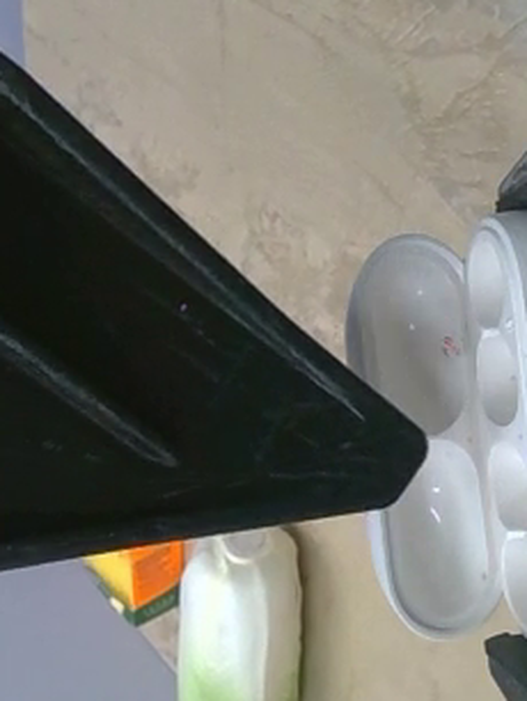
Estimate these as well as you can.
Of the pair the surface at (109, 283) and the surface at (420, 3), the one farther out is the surface at (420, 3).
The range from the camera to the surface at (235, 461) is 5 inches.
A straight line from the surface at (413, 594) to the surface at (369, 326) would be 2 inches long.
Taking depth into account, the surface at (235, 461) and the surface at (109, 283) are 1 inch apart.
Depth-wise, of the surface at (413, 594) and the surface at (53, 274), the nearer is the surface at (53, 274).
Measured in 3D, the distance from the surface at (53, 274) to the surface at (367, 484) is 2 inches.
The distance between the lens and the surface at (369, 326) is 6 inches.
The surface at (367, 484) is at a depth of 5 inches.
